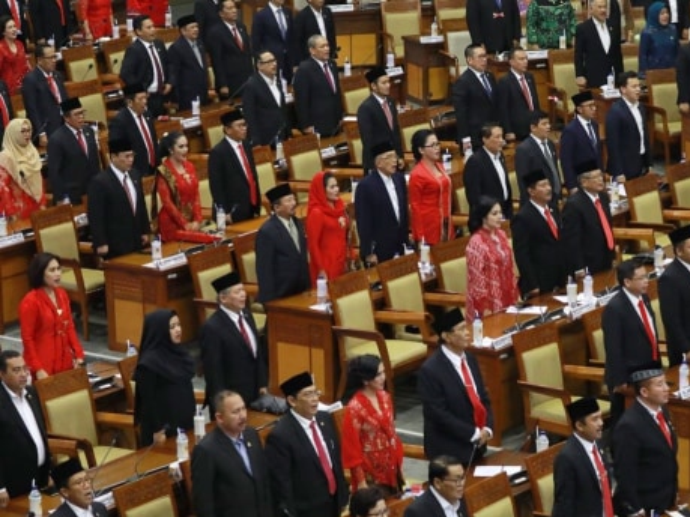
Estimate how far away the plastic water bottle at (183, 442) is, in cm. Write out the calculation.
Edges: (182, 428), (184, 461)
Physical size ≈ 19.4 cm
Size in the image = sqrt((184 - 182)^2 + (461 - 428)^2) = 33 px
Focal length ≈ 2150 px
Depth = focal length * physical size / size in the image = 2150 * 19.4 / 33 = 1263.9 cm
